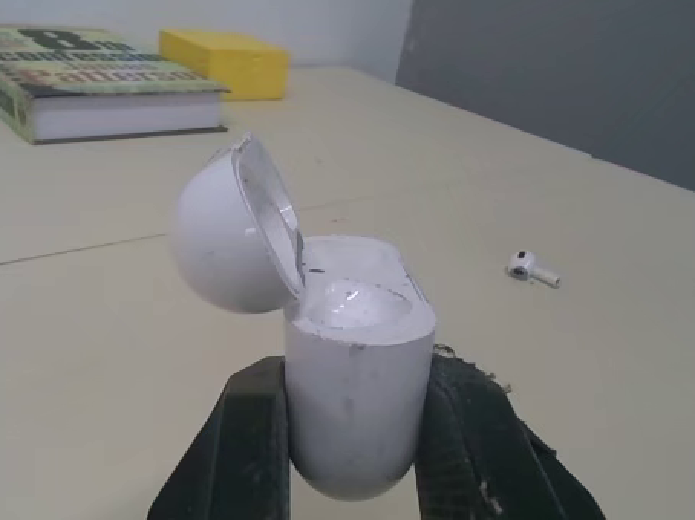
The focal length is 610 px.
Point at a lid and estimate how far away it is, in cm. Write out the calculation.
Location: (236, 242)
Edges: (208, 164), (263, 311)
Size in the image = √((263 − 208)² + (311 − 164)²) = 157 px
Physical size ≈ 2.1 cm
Depth = focal length × physical size / size in the image = 610 × 2.1 / 157 = 8.2 cm
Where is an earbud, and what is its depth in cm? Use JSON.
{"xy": [522, 265], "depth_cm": 34.7}
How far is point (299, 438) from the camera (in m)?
0.083
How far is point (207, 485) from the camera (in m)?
0.066
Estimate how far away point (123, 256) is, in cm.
29.9
